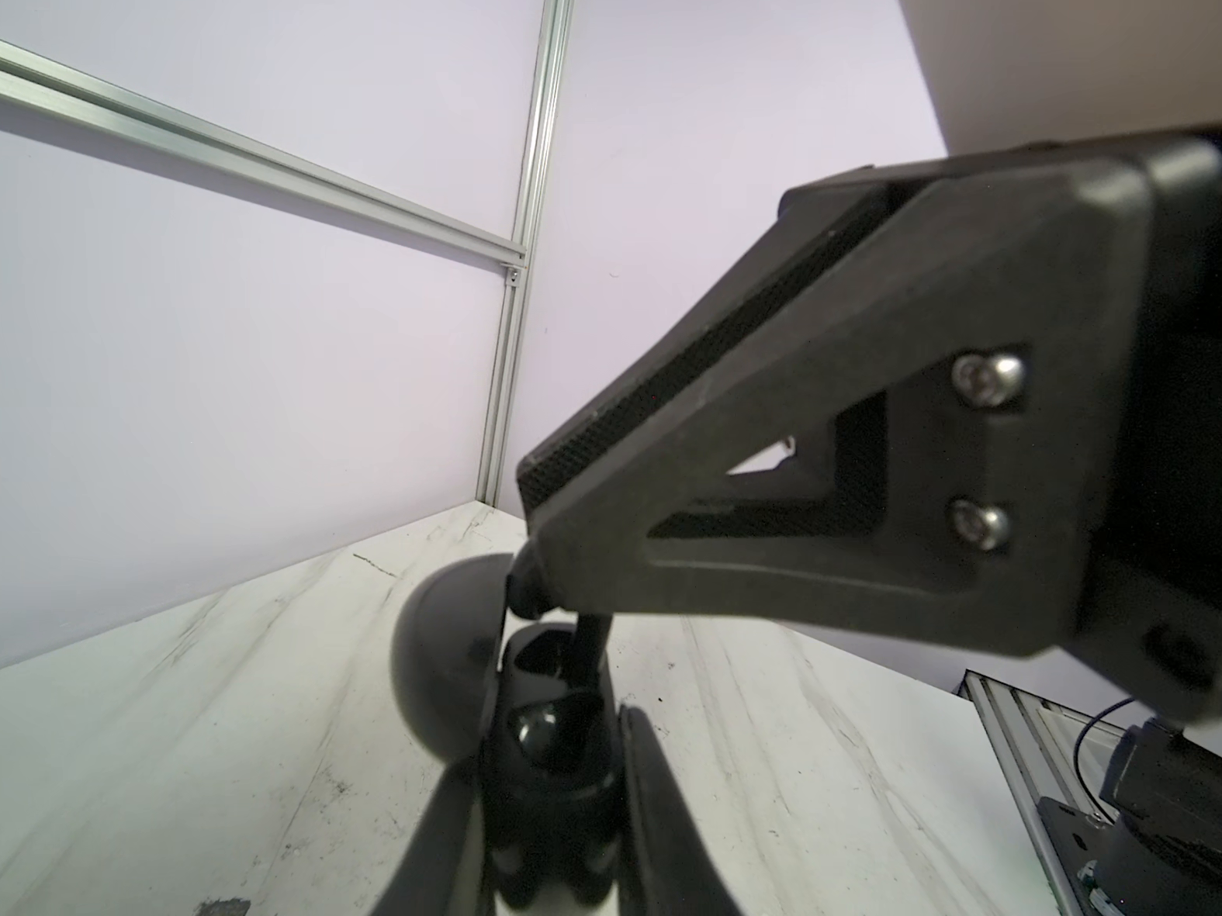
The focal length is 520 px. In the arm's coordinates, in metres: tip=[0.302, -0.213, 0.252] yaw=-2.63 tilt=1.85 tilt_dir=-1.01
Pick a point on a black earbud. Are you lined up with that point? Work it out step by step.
Black earbud: at (590, 641)
Going straight down, the gripper lands at: (561, 739)
Error right in the image ≈ 0.002 m
Error up in the image ≈ -0.001 m
Image right, in the arm's axes = (cos(yaw), sin(yaw)) = (cos(-2.63), sin(-2.63)) = (-0.872, -0.490)
Image up, in the arm's axes = (-sin(yaw), cos(yaw)) = (0.490, -0.872)
Move = error right × image right + error up × image up = 0.002 × (-0.872, -0.490) + (-0.001) × (0.490, -0.872) = (-0.002, 0.000) m
Goal = tip + move = (0.302, -0.213) + (-0.002, 0.000) = (0.300, -0.213) m
Distance to move = √((-0.002)² + 0.000²) = 0.002 m
Lined up (within 0.02 m)? 0.002 < 0.02, so yes
